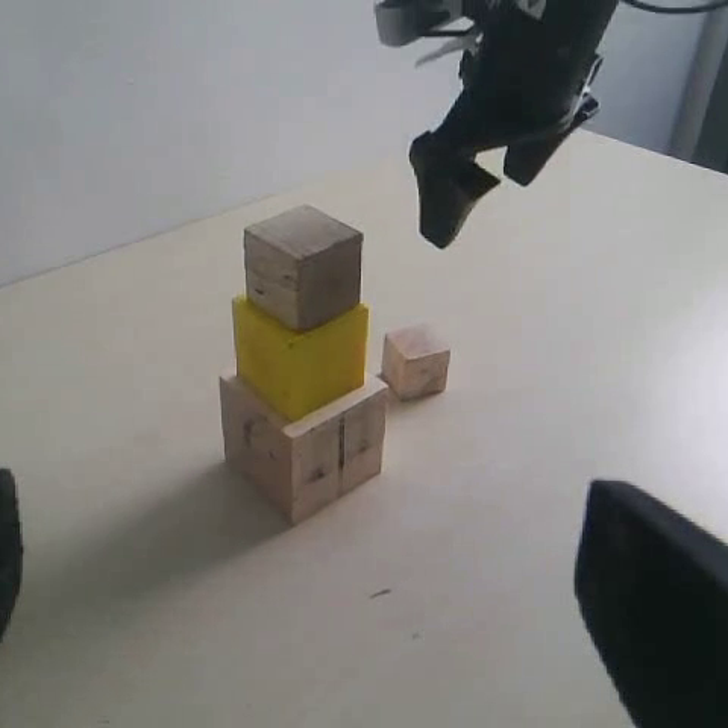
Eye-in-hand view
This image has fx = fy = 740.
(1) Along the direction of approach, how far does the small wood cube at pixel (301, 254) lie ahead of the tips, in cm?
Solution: approximately 29.1 centimetres
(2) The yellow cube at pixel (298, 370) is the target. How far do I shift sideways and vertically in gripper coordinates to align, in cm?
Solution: 0.3 centimetres left, then 10.1 centimetres down
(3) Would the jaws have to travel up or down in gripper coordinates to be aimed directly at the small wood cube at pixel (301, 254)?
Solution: down
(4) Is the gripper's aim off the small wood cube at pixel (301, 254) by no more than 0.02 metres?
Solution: no
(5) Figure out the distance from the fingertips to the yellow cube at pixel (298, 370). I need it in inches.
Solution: approximately 12.3 inches
